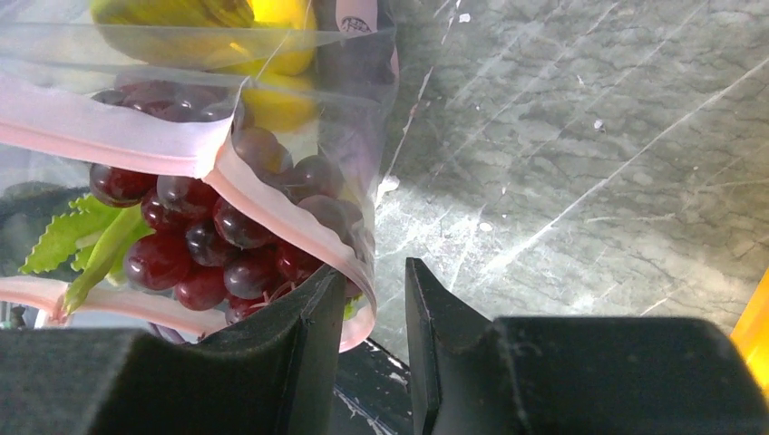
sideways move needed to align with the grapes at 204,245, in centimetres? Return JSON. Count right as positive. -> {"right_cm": -6.1}
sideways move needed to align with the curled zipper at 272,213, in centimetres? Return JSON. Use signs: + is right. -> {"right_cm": -2.8}
